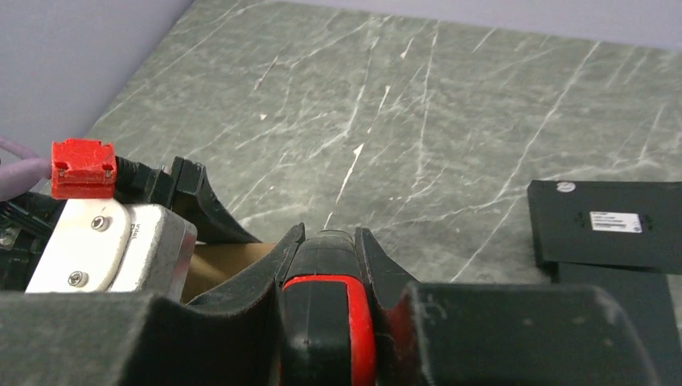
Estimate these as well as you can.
deeper object, point 133,216 vs point 530,130:
Point 530,130.
nearer of point 655,346 and point 383,96:
Point 655,346.
farther item, point 172,270 vs point 302,151:
Point 302,151.
3D dist point 530,130 to point 133,216:
484 millimetres.
camera range to point 301,24:
656 millimetres.
